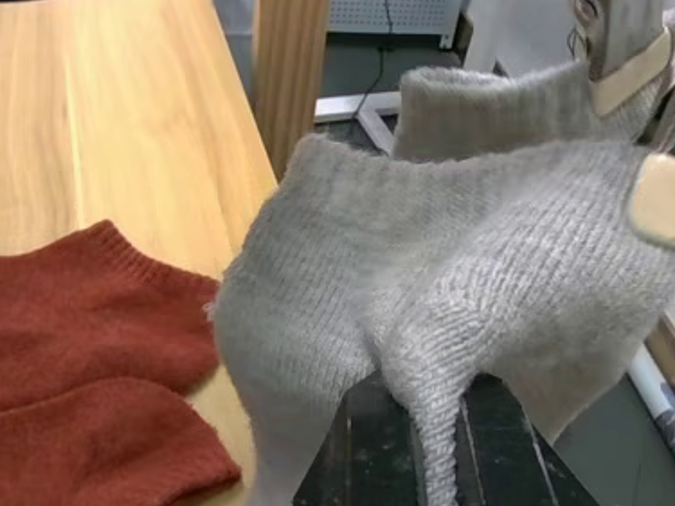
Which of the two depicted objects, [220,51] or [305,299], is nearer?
[305,299]

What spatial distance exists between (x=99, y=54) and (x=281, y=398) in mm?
407

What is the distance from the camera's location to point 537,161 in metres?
0.10

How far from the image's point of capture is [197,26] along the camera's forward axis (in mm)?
503

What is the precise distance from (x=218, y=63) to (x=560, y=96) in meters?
0.37

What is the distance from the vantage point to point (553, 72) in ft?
0.44

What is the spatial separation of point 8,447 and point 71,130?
0.668 ft

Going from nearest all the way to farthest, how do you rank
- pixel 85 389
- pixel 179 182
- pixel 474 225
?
pixel 474 225 < pixel 85 389 < pixel 179 182

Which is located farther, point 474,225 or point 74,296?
point 74,296

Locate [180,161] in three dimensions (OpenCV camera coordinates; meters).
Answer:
(-0.085, -0.049, 0.390)

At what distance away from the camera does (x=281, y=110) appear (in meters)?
0.53

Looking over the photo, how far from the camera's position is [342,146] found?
0.11m

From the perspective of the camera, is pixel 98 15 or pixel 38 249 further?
pixel 98 15

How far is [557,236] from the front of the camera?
0.276 feet

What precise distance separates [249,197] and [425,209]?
27.9 cm

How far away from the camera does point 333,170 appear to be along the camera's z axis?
4.24 inches

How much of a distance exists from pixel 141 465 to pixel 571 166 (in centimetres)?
20.9

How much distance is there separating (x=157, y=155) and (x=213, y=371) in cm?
14.9

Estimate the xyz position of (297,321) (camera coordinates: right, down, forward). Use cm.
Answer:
(-0.6, 1.0, 10.4)

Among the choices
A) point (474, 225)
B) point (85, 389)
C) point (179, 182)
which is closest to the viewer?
point (474, 225)

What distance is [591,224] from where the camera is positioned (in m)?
0.08

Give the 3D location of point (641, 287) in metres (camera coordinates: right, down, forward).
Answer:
(0.037, 0.004, 0.083)

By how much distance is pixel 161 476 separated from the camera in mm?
247
